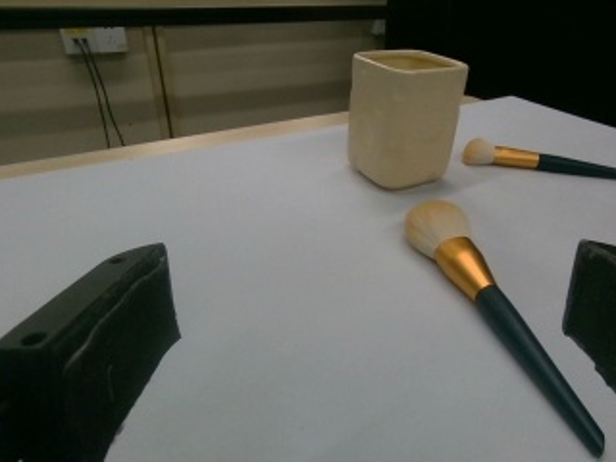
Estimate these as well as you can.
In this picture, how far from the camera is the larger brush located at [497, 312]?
roughly 233 millimeters

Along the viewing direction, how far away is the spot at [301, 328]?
roughly 244 millimeters

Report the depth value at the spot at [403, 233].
roughly 327 millimeters

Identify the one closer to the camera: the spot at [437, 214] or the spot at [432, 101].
the spot at [437, 214]

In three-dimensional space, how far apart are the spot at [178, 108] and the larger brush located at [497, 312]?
roughly 1499 millimeters

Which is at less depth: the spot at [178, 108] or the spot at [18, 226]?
the spot at [18, 226]

